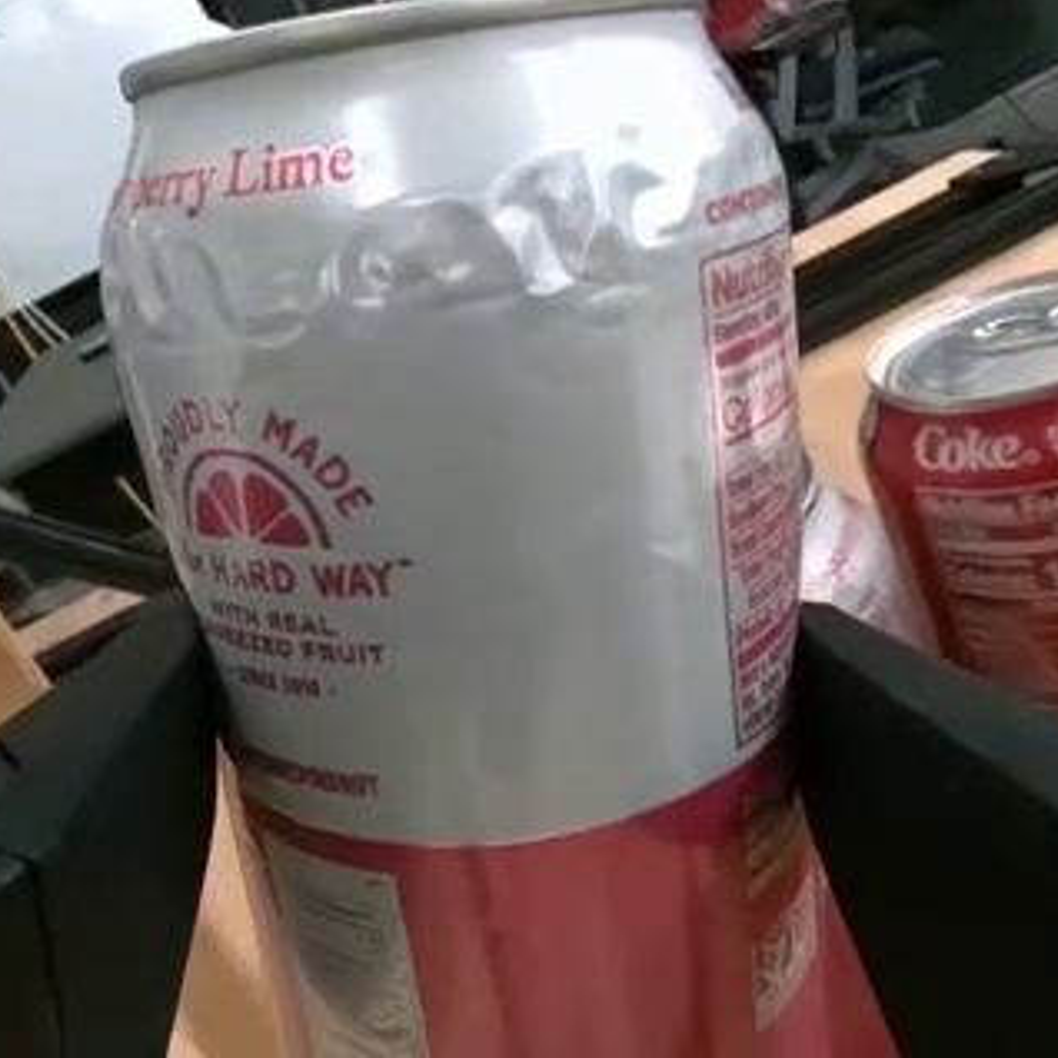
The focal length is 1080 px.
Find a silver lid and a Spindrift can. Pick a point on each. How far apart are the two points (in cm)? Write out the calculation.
Silver lid: at (1016, 341), depth ≈ 19.8 cm
Spindrift can: at (447, 237), depth ≈ 7.1 cm
Offset in the image plane ≈ 10.8 cm
Depth offset = 19.8 - 7.1 = 12.7 cm
Total distance = √(offset in the image plane² + depth offset²) = √(10.8² + 12.7²) = 16.7 cm
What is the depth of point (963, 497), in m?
0.189
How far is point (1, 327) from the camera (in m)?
2.962
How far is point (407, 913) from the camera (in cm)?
8.5
